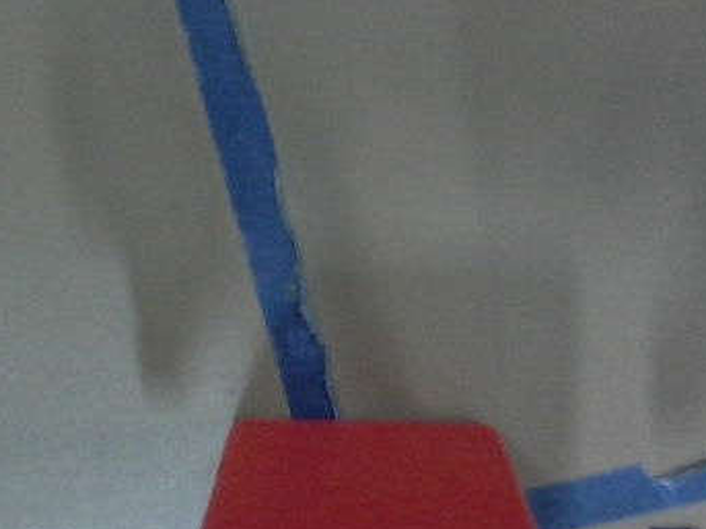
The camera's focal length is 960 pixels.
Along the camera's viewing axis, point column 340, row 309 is 171 millimeters out.
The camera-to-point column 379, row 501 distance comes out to 150 millimeters.
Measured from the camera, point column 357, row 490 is 152 millimeters away.
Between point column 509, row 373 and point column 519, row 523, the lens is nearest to point column 519, row 523.
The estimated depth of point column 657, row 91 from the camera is 162 millimeters.
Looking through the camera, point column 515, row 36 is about 159 millimeters away.
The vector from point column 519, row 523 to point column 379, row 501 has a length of 21 millimeters.
